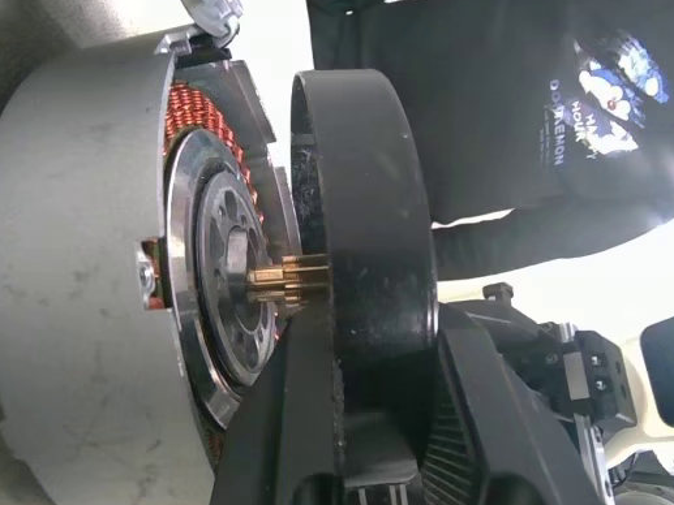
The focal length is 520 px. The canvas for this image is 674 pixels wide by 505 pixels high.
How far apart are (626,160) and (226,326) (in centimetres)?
77.4

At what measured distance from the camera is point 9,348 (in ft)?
0.24

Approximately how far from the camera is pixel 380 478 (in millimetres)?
80

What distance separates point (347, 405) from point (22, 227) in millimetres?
55

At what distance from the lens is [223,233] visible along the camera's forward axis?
11.1 cm

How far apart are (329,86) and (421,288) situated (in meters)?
0.04

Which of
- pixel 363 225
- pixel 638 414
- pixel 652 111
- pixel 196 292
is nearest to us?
pixel 363 225

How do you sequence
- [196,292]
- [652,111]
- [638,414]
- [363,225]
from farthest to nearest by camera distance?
1. [652,111]
2. [638,414]
3. [196,292]
4. [363,225]

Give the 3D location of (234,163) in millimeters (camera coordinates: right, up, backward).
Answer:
(-25, 22, -127)

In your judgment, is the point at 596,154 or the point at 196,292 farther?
the point at 596,154

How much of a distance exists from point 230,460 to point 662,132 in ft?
2.68

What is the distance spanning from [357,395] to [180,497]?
0.133ft

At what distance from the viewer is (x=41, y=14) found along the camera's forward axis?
10.9cm

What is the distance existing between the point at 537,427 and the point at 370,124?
0.162 feet

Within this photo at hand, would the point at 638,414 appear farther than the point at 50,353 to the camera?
Yes

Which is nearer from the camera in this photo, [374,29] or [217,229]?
[217,229]

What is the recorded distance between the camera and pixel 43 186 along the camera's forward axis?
0.08 m

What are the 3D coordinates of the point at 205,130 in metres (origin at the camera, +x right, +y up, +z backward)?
(-0.030, 0.028, -0.118)

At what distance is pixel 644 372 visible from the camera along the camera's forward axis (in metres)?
0.21

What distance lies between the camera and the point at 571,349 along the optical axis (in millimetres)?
222

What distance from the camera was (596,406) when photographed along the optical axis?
8.48 inches

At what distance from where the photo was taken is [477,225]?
2.668 ft

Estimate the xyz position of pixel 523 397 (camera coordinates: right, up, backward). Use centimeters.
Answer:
(2.4, -1.9, -6.7)
